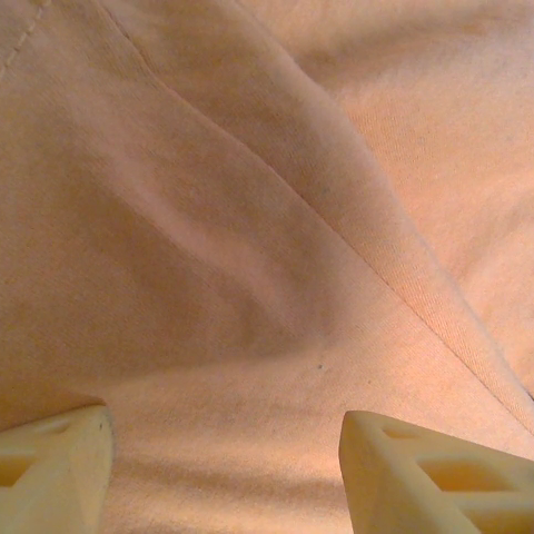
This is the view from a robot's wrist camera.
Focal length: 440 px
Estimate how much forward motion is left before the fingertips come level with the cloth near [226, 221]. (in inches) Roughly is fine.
1
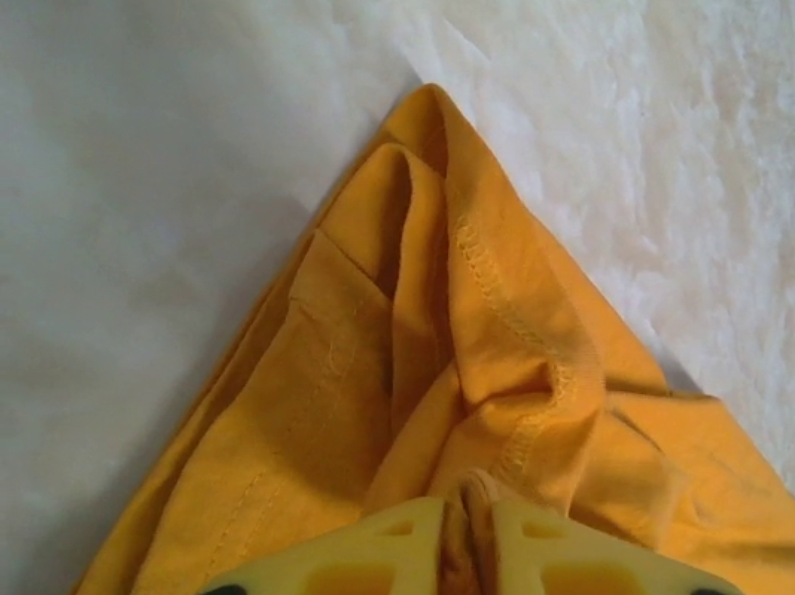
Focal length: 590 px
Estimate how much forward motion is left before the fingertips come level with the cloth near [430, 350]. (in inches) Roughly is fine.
3
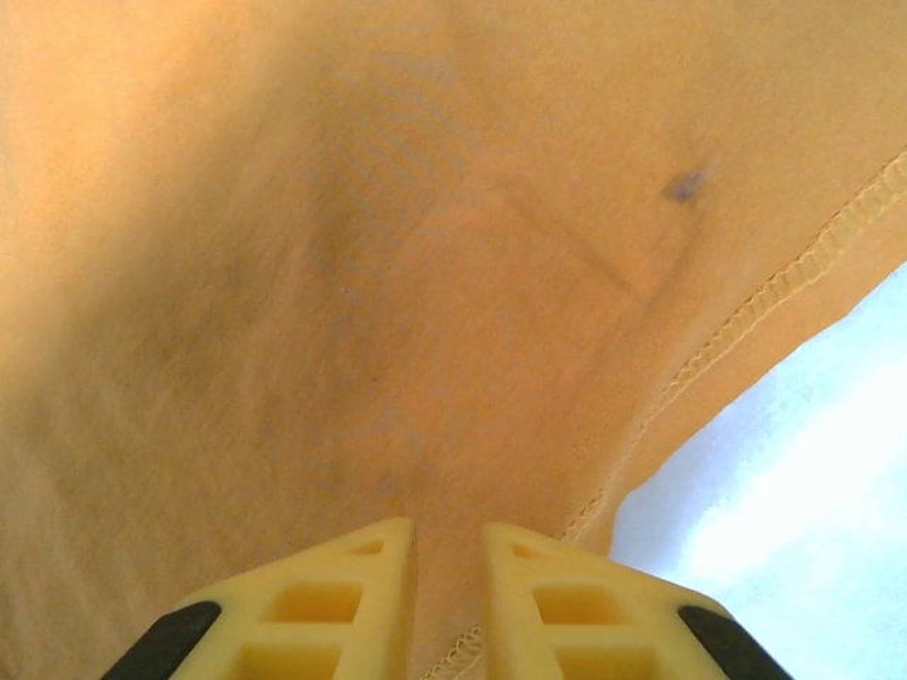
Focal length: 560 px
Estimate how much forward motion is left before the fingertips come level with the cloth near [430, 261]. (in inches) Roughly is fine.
2
